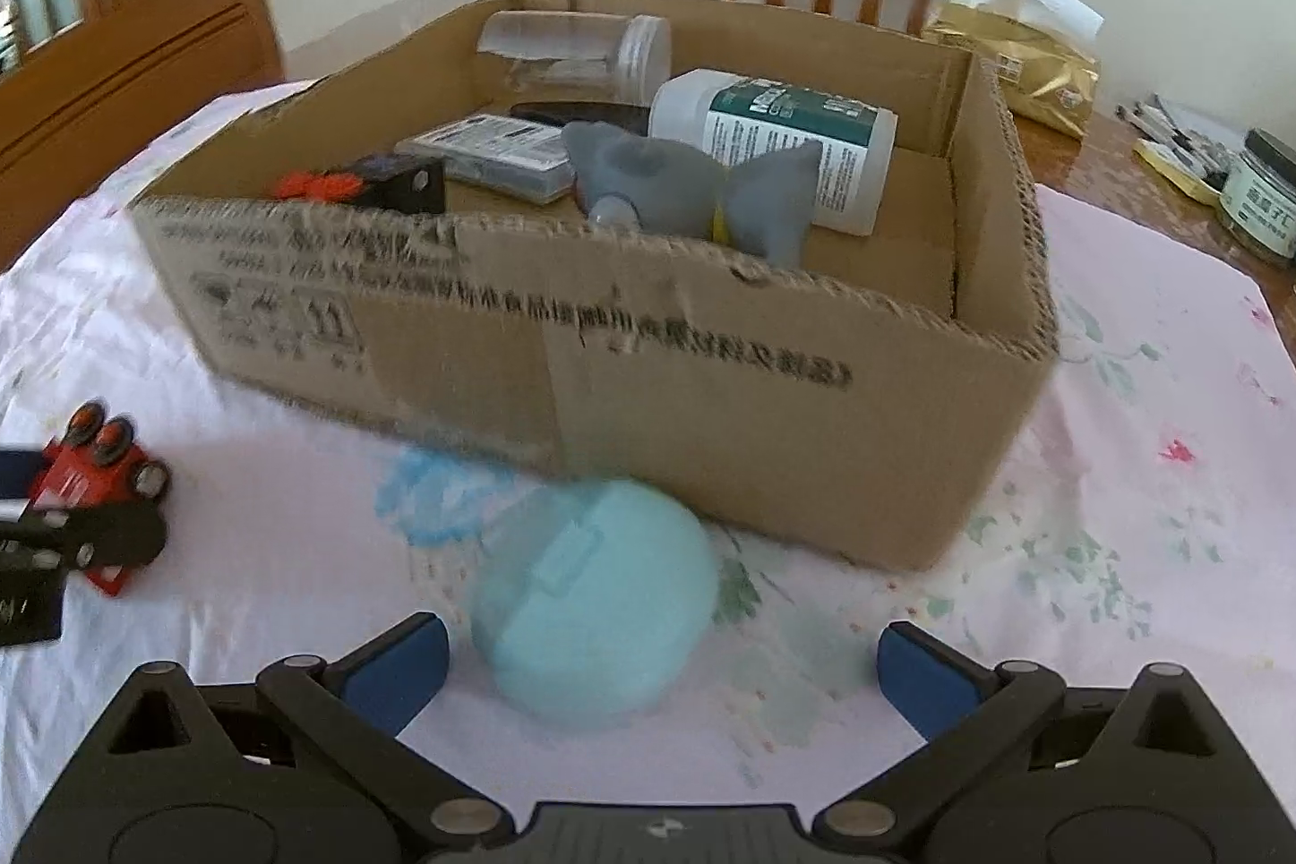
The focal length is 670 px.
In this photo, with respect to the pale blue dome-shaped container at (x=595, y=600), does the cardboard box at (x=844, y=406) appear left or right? Right.
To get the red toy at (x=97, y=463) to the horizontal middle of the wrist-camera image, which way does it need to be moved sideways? Right.
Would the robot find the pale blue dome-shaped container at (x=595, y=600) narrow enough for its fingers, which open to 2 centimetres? No.
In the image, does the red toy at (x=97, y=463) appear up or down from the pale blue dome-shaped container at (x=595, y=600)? Up.
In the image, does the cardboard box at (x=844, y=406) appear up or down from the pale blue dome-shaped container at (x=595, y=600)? Up.
